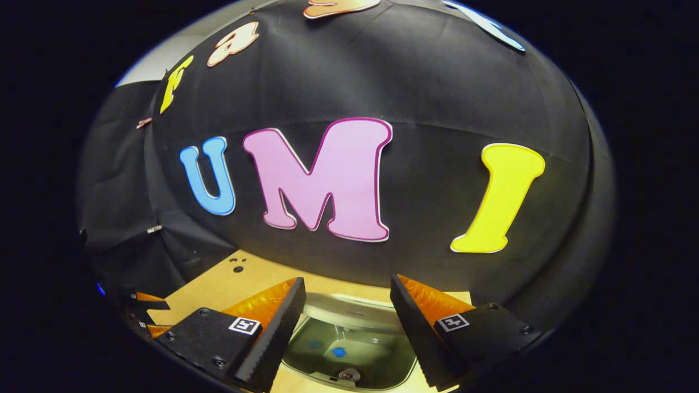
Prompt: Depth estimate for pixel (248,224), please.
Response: 55.9 centimeters

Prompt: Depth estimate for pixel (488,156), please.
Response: 25.4 centimeters

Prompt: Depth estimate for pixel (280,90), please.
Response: 31.5 centimeters

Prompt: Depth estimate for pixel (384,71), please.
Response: 24.8 centimeters

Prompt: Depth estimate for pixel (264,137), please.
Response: 37.4 centimeters

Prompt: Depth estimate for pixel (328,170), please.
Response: 36.6 centimeters

